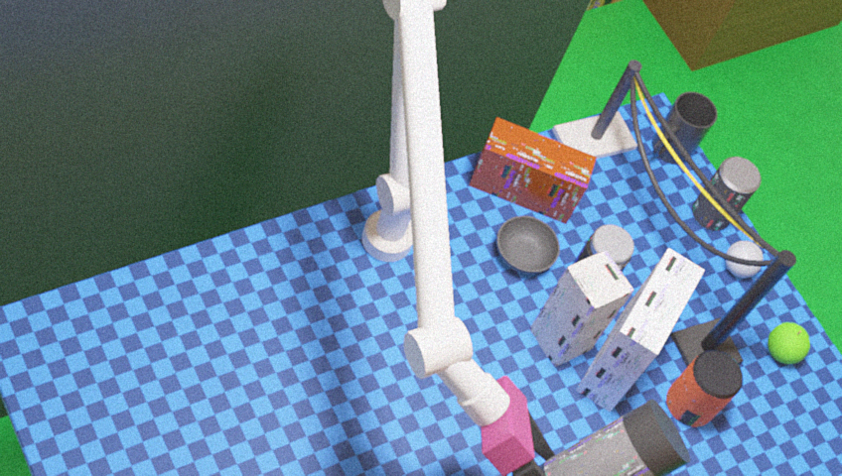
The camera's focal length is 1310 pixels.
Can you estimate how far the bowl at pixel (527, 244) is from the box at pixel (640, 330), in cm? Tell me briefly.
~31 cm
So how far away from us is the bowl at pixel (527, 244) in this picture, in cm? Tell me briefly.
Its depth is about 197 cm.
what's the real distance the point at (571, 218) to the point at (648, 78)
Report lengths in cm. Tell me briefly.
Looks like 154 cm.
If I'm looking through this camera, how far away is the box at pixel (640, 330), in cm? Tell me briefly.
The box at pixel (640, 330) sits about 171 cm away.
